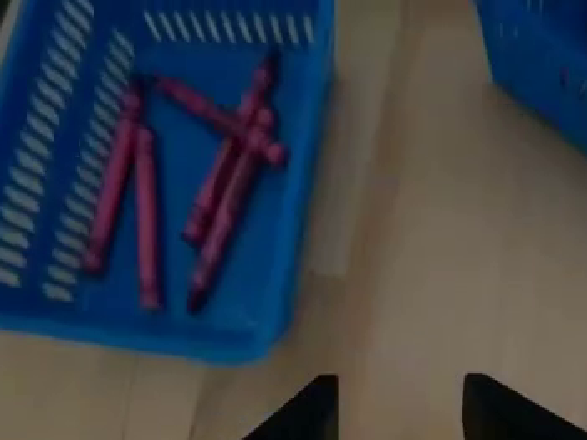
State the lateral offset of the red crayon located at (204, 206) with respect to the gripper tips.
Answer: 6.9 cm left
What advance is still needed to bring the fingertips level with the blue basket located at (89, 40)?
Answer: about 14.3 cm
In gripper-forward terms, how far away is the red crayon located at (204, 206) from the tips?
Answer: about 11.8 cm
To get my fingers lined up with the blue basket located at (89, 40), which way and how far do I move sideways?
Answer: 11.6 cm left
